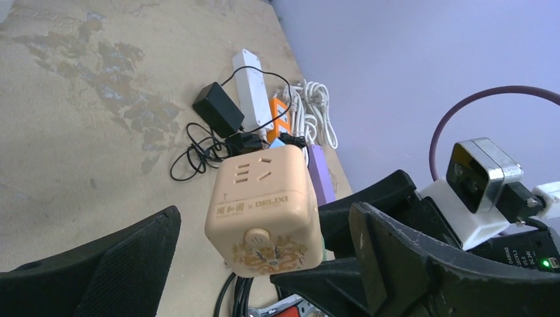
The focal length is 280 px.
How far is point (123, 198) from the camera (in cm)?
29.4
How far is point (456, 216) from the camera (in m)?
0.209
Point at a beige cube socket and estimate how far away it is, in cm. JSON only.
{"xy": [263, 228], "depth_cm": 13.1}
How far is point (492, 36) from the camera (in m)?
0.633
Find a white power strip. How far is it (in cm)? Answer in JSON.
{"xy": [249, 78], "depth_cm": 51.2}
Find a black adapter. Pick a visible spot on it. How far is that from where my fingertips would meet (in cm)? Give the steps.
Where the fingertips would meet: at (269, 207), depth: about 14.8 cm
Black adapter: at (216, 109), depth: about 41.0 cm
Ahead = object depth - fingertip depth = 41.0 - 14.8 = 26.2 cm
Right of the fingertips: about -8.9 cm
Down from the fingertips: about -9.9 cm
Total distance = sqrt(ahead^2 + right^2 + down^2) = sqrt(26.2^2 + (-8.9)^2 + (-9.9)^2) = 29.4 cm
